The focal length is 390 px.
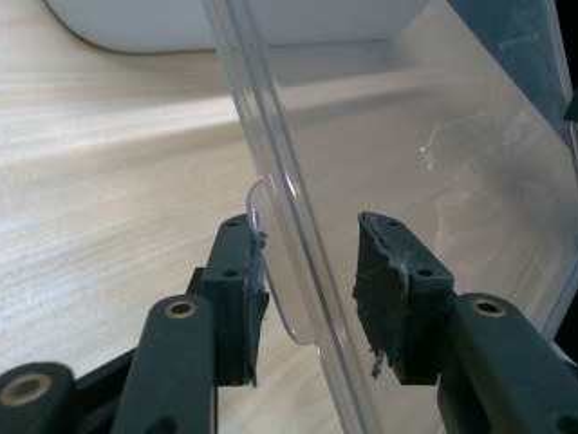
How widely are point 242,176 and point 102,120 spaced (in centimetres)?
6.5

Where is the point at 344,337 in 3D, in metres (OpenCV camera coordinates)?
(0.013, 0.028, 0.093)

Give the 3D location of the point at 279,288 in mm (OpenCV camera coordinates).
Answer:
(-3, 18, 97)

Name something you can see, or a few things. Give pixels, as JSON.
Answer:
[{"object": "lid", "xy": [438, 136]}]

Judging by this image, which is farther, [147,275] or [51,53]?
[51,53]

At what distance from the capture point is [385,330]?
0.084 metres

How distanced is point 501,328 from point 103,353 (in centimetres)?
11.0

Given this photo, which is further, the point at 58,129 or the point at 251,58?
the point at 58,129

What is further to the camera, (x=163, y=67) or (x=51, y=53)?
(x=163, y=67)

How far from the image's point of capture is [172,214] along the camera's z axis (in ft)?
0.510

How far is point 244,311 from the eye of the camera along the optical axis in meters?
0.074

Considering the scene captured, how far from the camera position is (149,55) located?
0.191m

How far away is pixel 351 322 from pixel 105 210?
0.322ft

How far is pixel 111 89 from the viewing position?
0.553 feet

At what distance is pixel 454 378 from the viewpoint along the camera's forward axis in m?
0.071

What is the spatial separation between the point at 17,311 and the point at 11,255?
0.018m

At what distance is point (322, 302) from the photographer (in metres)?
0.093

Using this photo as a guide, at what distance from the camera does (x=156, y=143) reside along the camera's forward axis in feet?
0.549
